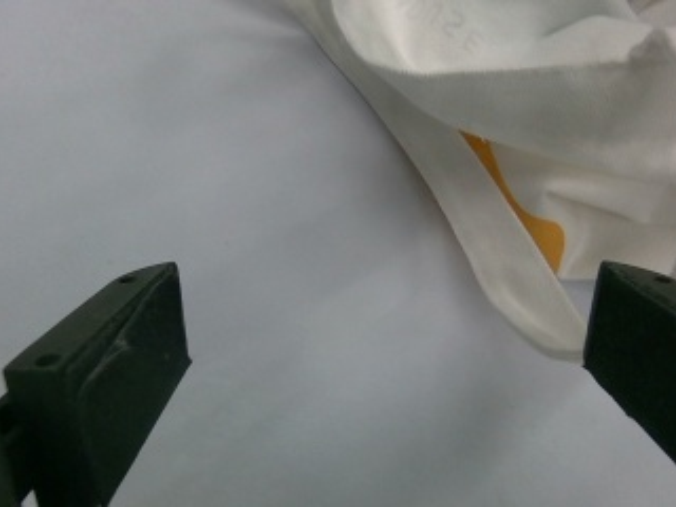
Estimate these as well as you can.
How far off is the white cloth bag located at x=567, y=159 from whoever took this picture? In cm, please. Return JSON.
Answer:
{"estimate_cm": 14}
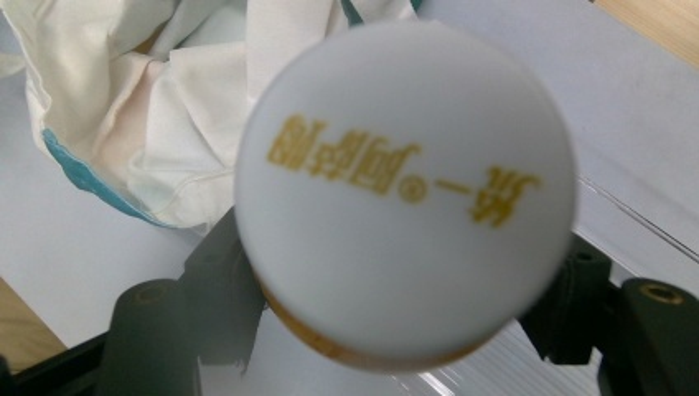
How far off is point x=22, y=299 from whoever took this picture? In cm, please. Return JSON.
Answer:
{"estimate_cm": 32}
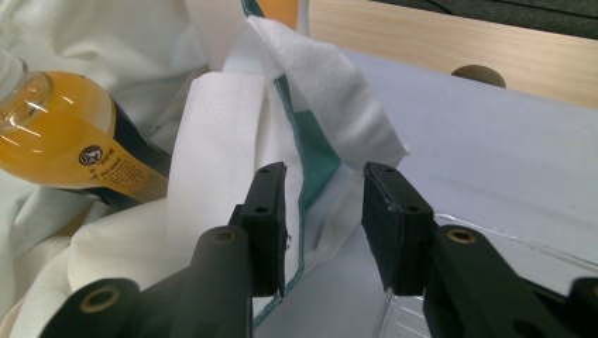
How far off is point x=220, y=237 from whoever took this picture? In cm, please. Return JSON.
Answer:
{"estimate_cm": 7}
